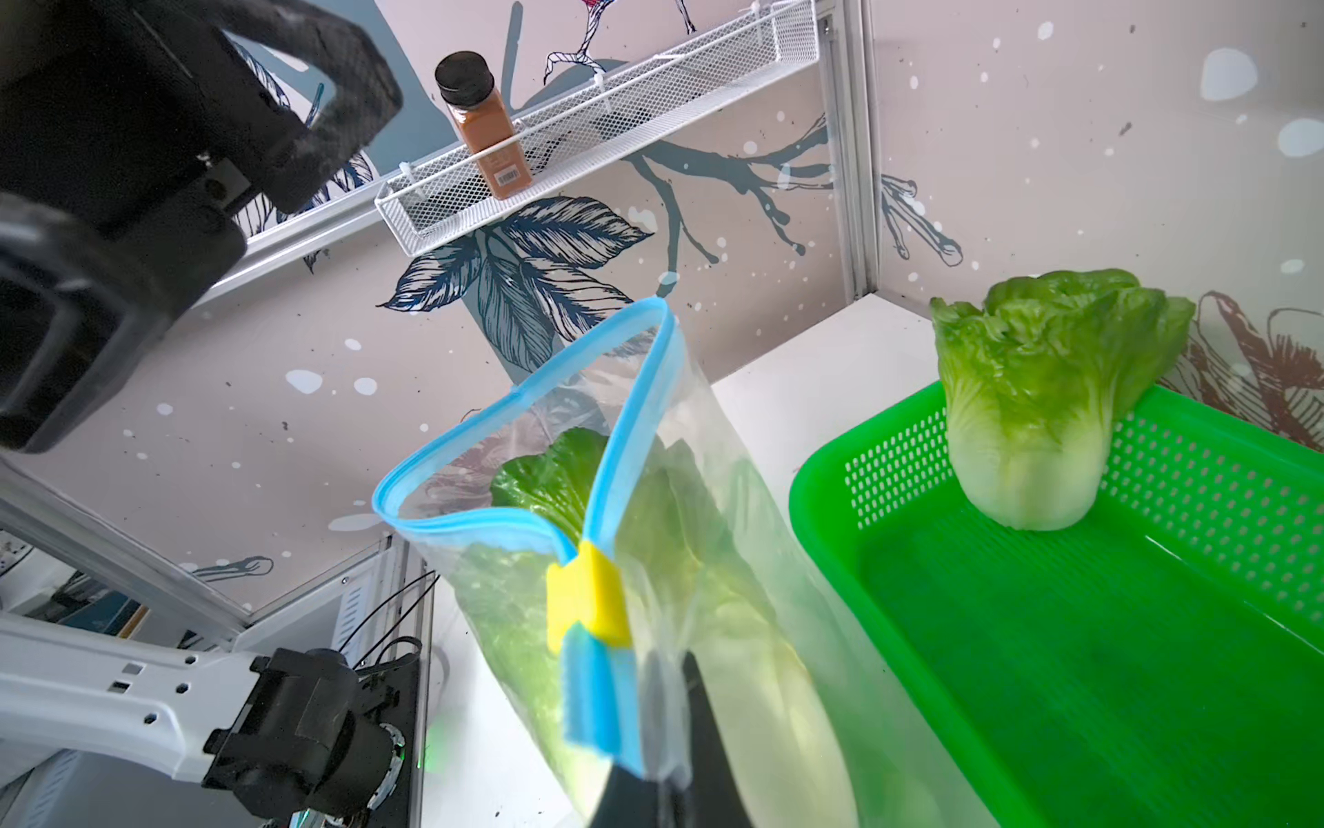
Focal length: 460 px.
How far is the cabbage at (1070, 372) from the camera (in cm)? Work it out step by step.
Physical span: about 16.7 cm
Opposite edges: (1058, 271), (1088, 510)
Span in the image = sqrt((1088 - 1058)^2 + (510 - 271)^2) = 241 px
Depth = focal length * physical span / span in the image = 460 * 16.7 / 241 = 31.9 cm
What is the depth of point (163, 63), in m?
0.115
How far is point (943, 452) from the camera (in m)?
0.413
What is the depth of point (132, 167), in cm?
12.0
